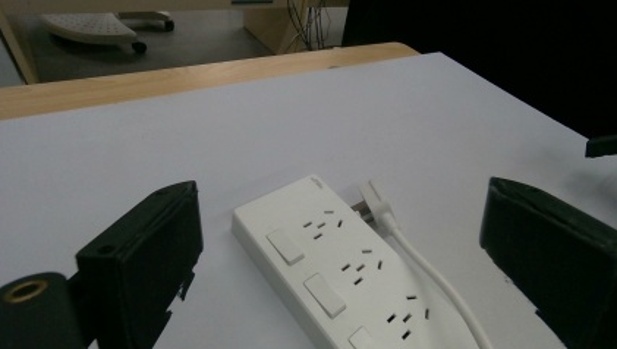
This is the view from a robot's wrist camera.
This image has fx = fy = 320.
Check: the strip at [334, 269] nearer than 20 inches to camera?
Yes.
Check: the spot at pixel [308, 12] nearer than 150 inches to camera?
Yes.
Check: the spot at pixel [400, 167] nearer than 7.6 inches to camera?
No.
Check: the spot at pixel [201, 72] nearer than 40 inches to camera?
Yes.
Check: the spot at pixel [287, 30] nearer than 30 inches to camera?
No.
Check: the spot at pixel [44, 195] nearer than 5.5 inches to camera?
No.
